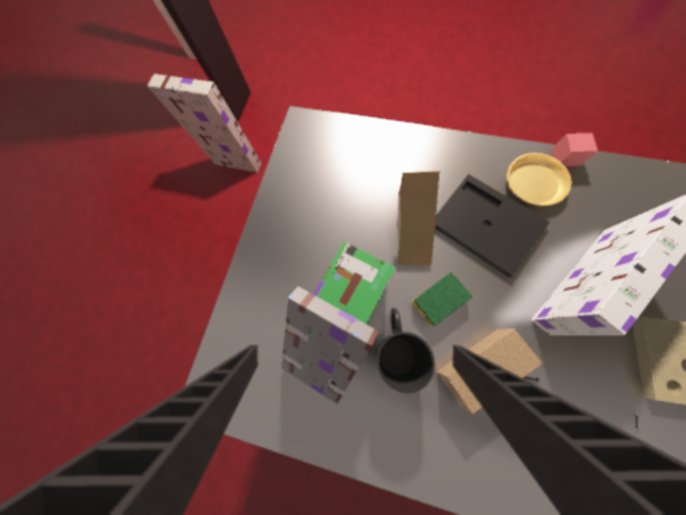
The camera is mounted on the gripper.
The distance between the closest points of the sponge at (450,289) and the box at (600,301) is 11cm.
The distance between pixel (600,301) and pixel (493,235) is 19cm.
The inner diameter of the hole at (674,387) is 2cm.
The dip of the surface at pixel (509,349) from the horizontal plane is 0 degrees.
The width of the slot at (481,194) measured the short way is 2cm.
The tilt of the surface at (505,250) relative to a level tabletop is 0 degrees.
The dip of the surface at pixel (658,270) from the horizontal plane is 0 degrees.
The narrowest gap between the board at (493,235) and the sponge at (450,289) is 7cm.
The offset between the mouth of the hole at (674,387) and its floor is 1cm.
